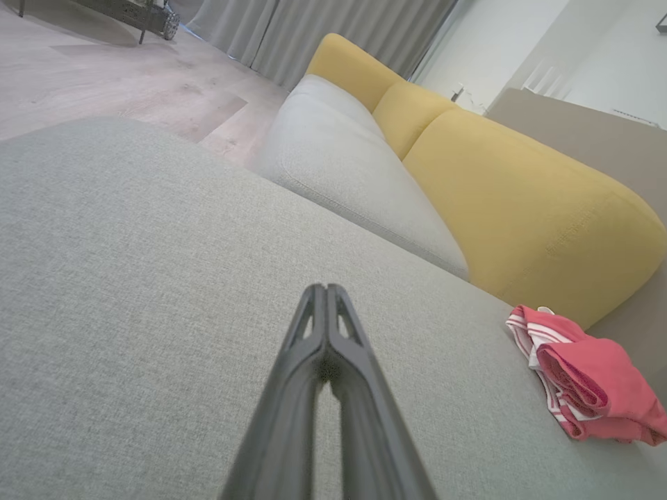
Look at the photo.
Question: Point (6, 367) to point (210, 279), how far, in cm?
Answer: 13.5 cm

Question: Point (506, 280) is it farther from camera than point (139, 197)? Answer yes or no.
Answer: yes

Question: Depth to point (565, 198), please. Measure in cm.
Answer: 77.0 cm

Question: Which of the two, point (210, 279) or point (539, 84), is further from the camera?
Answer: point (539, 84)

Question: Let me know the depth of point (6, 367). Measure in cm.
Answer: 16.6 cm

